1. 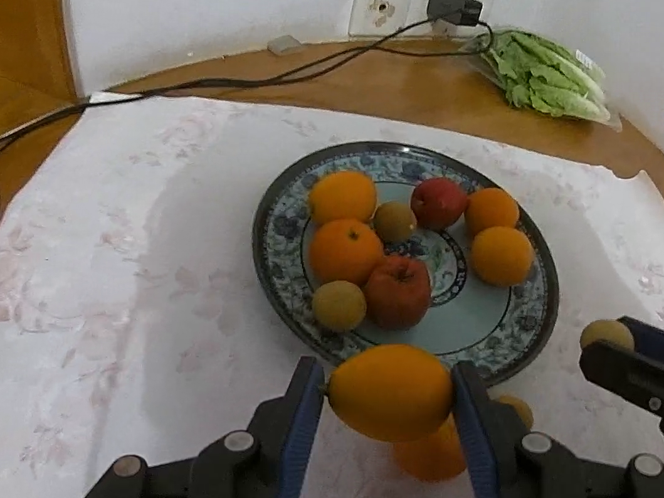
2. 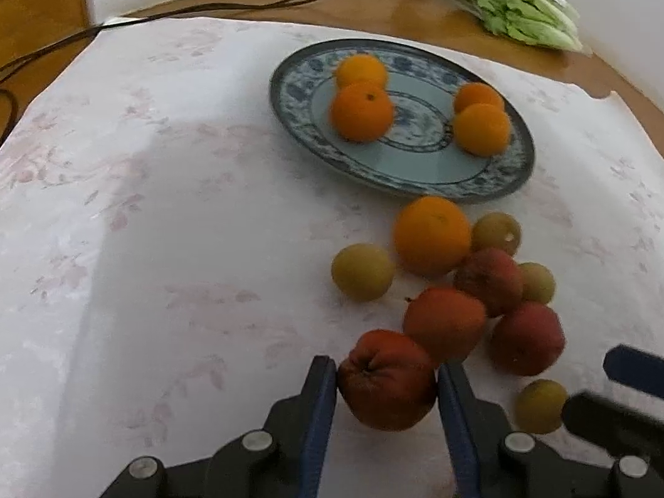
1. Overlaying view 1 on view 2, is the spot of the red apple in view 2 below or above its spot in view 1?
Below
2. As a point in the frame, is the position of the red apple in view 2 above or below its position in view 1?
Below
